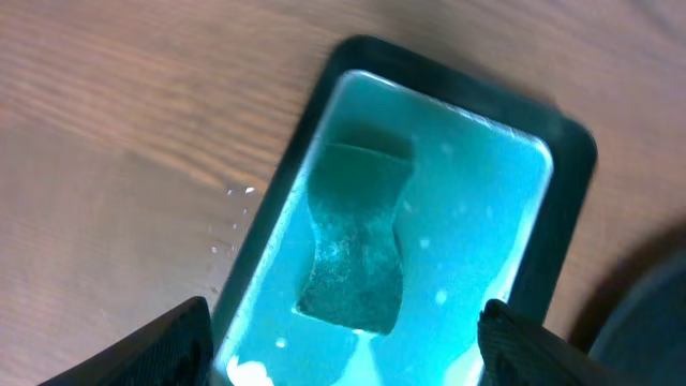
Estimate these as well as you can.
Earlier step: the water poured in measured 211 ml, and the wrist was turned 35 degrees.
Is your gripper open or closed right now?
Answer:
Open
How far into the scene is the teal sponge at (356, 252), counting from the camera in centimetres? No need to be exact.
Answer:
22
From where this photo was taken, how far away is pixel (600, 77) in centimetres? No need to be exact.
Answer:
27
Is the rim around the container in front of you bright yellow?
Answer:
No, the container's rim is black or very dark.
What distance separates pixel (622, 27) from the camera in centimetres? No need to be exact.
Answer:
28
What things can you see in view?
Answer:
A dark-rimmed teal tray, a dark teal sponge-like piece, a wood-grain surface, a dark object at the right edge, and two black gripper fingers
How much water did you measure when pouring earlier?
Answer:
211 ml
distance from camera to the small teal tray at (515, 171) in centimetres? No need to be exact.
Answer:
26
